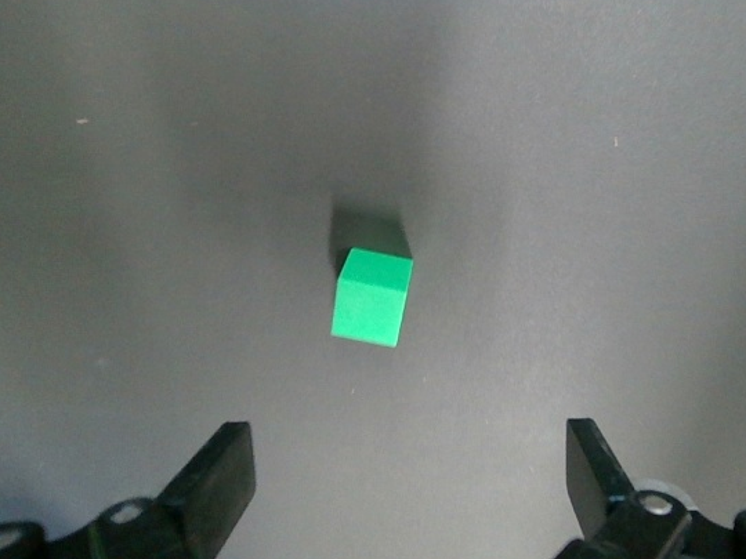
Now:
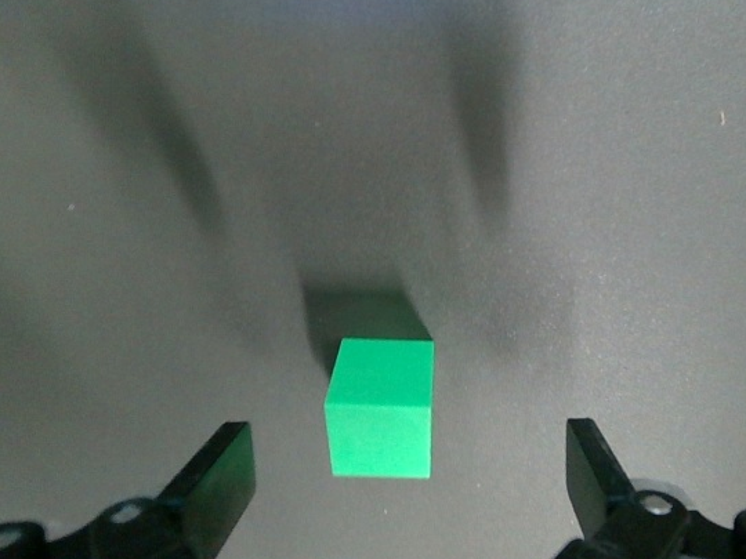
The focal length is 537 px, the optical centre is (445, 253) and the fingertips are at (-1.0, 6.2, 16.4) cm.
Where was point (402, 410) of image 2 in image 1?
[387, 291]
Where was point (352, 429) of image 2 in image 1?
[353, 300]
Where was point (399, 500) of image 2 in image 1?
[366, 380]
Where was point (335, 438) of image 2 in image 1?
[340, 304]
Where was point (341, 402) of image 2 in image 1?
[350, 279]
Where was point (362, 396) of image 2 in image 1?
[363, 279]
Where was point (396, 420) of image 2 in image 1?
[382, 298]
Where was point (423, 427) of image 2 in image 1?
[399, 305]
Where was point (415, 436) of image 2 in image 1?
[392, 312]
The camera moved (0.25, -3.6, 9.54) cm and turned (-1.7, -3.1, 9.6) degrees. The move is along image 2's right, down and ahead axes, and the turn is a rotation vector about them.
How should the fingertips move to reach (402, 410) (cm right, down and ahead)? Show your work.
Match in image 1: (387, 291)
Lens distortion: small
Corrected for the turn = (387, 291) rotated by (1.7, 3.1, -9.6) degrees = (422, 282)
Parallax in y = 282 − 410 = -128 px
Pixels from centre = 282 − 253 = 29 px
Depth = (focal length × move down − pixels from centre × move ahead) / parallax = (537 × (-3.6) − 29 × 9.54) / (-128) = (-1933.2 − 276.66) / (-128) = -2209.86 / (-128) = 17.3 cm
Right of the camera = (x − centre x) × depth / focal length = (402 − 445) × 17.3 / 537 = -1.4 cm
Down from the camera = (y − centre y) × depth / focal length = (410 − 253) × 17.3 / 537 = 5.1 cm
Offset = (right, down, depth) − fingertips = (-1.4, 5.1, 17.3) − (-1.0, 6.2, 16.4) = (-0.4, -1.1, 0.9) cm
Between the fingers? maybe
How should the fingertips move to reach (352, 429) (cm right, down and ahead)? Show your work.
Match in image 1: (353, 300)
Lens distortion: small
Corrected for the turn = (353, 300) rotated by (1.7, 3.1, -9.6) degrees = (390, 296)
Parallax in y = 296 − 429 = -133 px
Pixels from centre = 296 − 253 = 43 px
Depth = (focal length × move down − pixels from centre × move ahead) / parallax = (537 × (-3.6) − 43 × 9.54) / (-133) = (-1933.2 − 410.22) / (-133) = -2343.42 / (-133) = 17.6 cm
Right of the camera = (x − centre x) × depth / focal length = (352 − 445) × 17.6 / 537 = -3.0 cm
Down from the camera = (y − centre y) × depth / focal length = (429 − 253) × 17.6 / 537 = 5.8 cm
Offset = (right, down, depth) − fingertips = (-3.0, 5.8, 17.6) − (-1.0, 6.2, 16.4) = (-2.0, -0.4, 1.2) cm
Between the fingers? maybe
